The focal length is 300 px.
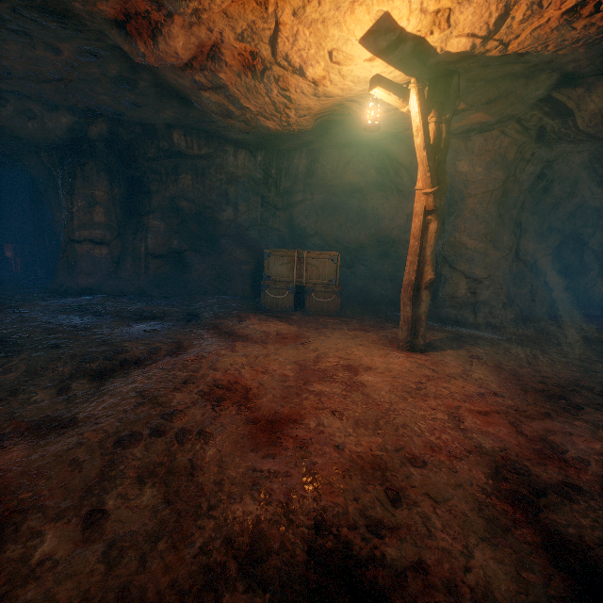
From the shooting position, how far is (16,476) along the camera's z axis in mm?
2037

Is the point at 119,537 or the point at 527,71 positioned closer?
the point at 119,537

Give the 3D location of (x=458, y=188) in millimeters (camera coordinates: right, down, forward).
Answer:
(4443, -3189, 8539)

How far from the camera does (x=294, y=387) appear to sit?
3768 mm

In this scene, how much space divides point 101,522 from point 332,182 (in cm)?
1110

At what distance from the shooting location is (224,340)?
5.54m

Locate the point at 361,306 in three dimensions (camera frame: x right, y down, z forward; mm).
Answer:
(2046, 177, 10312)

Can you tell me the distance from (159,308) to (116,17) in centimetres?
555

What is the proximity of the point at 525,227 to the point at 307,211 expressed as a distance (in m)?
7.47

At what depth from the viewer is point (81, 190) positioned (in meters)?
8.83

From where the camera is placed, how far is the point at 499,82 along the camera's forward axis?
17.9 ft

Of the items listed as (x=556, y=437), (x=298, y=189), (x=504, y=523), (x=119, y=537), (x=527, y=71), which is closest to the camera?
(x=119, y=537)

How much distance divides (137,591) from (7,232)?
779 inches

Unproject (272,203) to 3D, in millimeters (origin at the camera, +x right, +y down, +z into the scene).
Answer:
(-1084, -3715, 11375)

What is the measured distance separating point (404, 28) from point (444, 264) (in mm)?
6546

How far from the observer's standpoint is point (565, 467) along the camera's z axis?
8.71 ft

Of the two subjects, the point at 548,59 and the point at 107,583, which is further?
the point at 548,59

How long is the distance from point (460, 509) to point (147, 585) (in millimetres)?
1974

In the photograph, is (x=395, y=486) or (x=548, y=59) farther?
(x=548, y=59)

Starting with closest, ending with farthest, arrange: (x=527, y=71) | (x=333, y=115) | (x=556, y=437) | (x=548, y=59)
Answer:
1. (x=556, y=437)
2. (x=548, y=59)
3. (x=527, y=71)
4. (x=333, y=115)

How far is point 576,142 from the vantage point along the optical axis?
279 inches

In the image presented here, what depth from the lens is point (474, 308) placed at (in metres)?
8.30

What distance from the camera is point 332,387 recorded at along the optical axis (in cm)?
386
